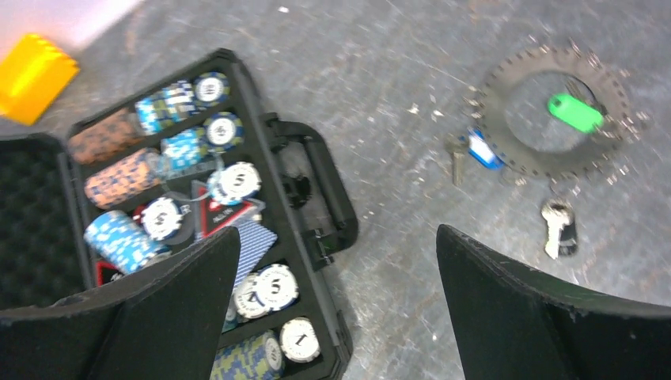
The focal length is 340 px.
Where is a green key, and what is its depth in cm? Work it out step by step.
Location: (566, 108)
Opposite edges: (551, 99), (599, 127)
Span in pixels = sqrt((599 - 551)**2 + (127 - 99)**2) = 56 px
Actual span ~ 5.1 cm
Distance = focal length * actual span / span in pixels = 340 * 5.1 / 56 = 31.0 cm
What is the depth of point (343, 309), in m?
0.338
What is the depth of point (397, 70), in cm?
37.2
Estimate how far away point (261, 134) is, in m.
0.320
